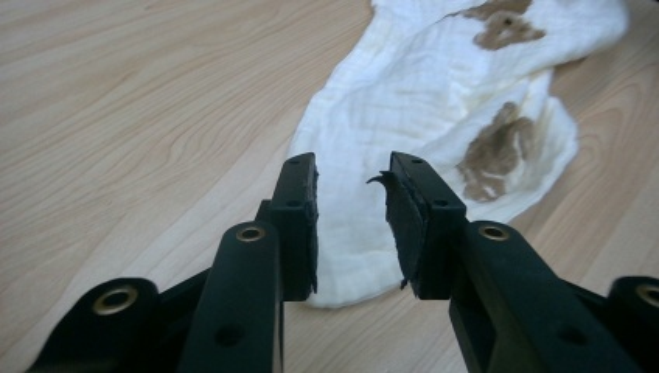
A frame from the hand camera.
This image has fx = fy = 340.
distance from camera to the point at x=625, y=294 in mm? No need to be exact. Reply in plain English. The depth of the point at x=625, y=294 is 60 mm.
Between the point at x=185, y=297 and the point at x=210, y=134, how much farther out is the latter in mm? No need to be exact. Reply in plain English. Taking the point at x=185, y=297 as the reference, the point at x=210, y=134 is farther away by 132 mm.
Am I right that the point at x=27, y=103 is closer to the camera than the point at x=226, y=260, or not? No.
